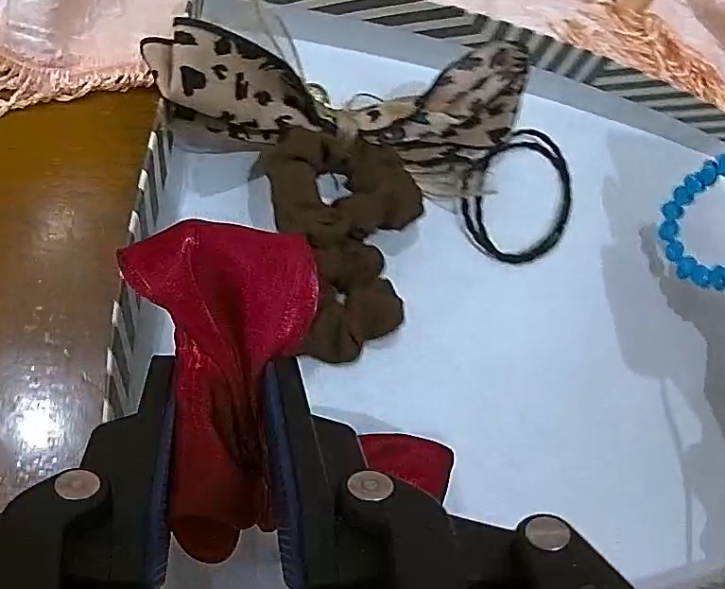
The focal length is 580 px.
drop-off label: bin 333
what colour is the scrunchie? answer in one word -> brown
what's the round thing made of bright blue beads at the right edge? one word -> bracelet
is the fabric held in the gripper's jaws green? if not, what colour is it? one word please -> red
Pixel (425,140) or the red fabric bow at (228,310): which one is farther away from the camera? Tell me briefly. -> Pixel (425,140), I'd say.
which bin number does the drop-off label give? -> bin 333
